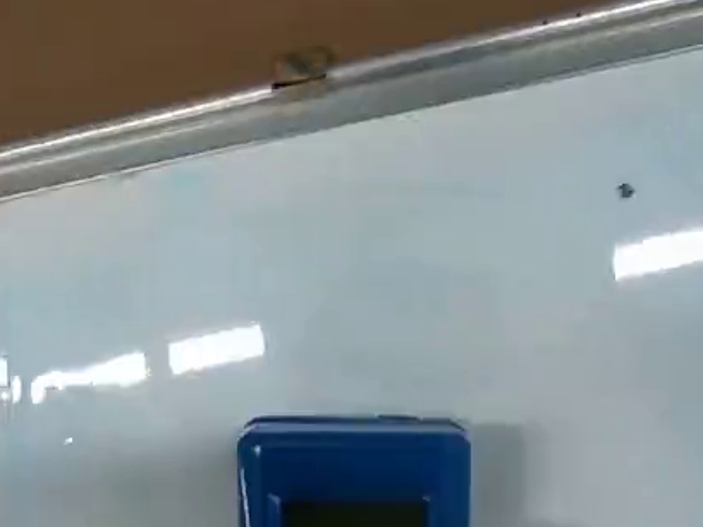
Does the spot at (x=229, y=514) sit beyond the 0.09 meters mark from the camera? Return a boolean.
True

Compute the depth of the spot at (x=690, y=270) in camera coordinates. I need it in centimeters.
I'd estimate 16.2 centimeters.

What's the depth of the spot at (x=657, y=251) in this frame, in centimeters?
The camera is 16.4 centimeters from the spot at (x=657, y=251).

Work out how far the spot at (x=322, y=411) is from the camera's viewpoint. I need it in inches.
It's about 7.1 inches away.

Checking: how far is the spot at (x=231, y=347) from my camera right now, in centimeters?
19.0 centimeters from the camera.

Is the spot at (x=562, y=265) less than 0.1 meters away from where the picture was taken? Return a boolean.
False

